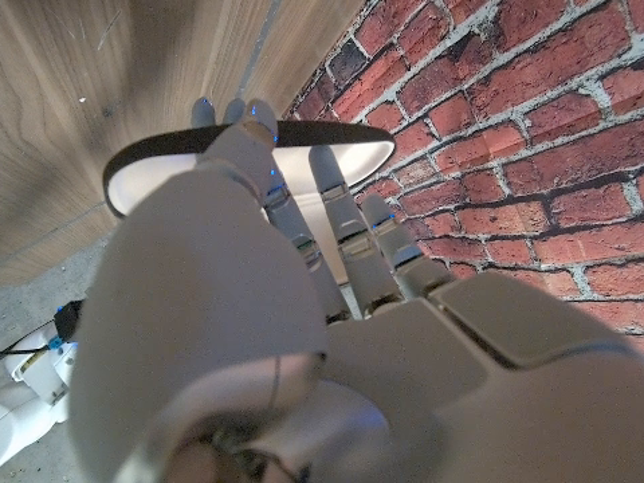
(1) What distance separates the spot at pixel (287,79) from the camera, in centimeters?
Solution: around 61.7 cm
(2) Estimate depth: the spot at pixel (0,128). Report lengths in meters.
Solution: around 0.224 m
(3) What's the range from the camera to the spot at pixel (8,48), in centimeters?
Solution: around 18.0 cm
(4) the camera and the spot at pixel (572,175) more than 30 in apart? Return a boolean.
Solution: false
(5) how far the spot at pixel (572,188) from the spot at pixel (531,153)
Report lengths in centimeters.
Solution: around 7.6 cm
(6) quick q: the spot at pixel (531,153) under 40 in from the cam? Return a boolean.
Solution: true
